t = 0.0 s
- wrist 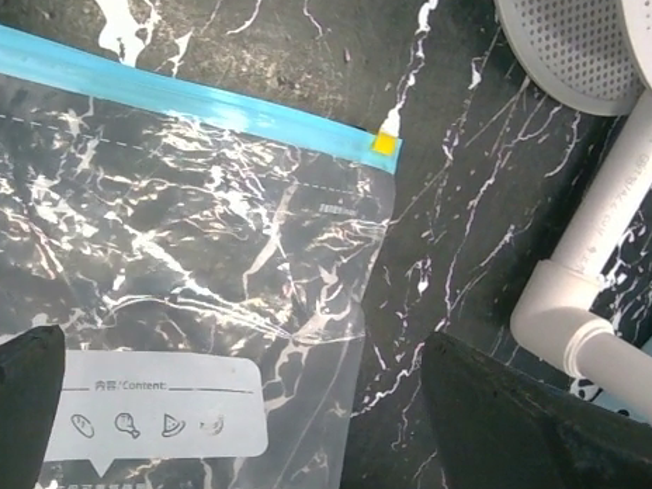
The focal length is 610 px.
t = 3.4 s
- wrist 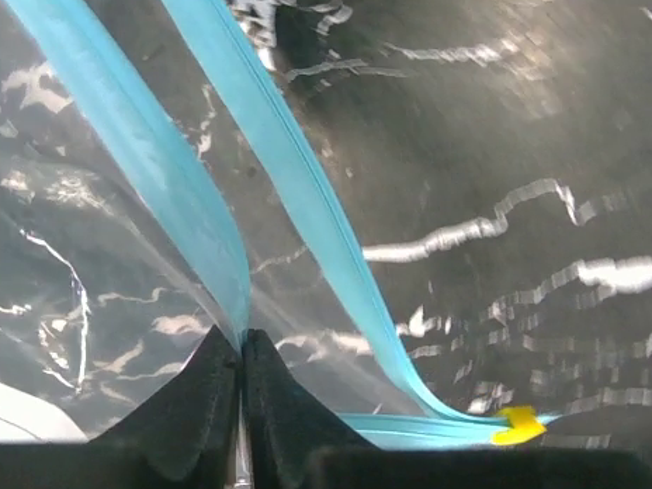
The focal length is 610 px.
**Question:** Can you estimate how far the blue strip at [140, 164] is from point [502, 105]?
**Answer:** 10.9cm

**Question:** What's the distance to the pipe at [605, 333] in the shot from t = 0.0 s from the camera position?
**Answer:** 31.8cm

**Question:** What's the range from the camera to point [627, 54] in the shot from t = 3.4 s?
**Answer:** 16.5cm

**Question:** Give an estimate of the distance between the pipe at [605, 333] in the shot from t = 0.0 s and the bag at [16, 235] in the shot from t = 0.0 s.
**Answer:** 27.9cm

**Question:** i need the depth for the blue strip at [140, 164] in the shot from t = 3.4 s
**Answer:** 19.1cm

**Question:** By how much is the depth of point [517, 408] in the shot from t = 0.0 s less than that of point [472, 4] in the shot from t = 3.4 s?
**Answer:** 5.8cm

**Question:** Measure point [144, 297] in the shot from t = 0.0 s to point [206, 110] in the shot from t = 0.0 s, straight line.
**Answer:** 8.4cm

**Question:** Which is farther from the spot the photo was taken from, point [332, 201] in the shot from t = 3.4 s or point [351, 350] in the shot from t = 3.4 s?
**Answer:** point [351, 350] in the shot from t = 3.4 s

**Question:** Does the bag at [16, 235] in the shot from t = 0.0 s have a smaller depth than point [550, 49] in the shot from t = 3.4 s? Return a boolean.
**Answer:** false

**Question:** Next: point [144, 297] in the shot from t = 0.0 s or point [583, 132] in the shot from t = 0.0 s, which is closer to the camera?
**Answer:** point [144, 297] in the shot from t = 0.0 s

